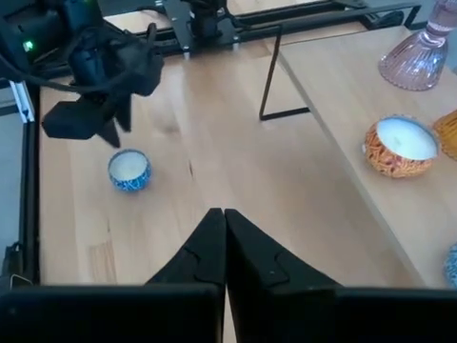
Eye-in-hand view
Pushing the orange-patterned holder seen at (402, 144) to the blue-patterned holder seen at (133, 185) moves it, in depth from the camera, farther
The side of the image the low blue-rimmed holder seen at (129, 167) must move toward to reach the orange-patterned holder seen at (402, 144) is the right.
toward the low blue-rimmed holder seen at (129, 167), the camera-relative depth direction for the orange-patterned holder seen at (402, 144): farther
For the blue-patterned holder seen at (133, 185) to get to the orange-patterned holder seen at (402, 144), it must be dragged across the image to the right.
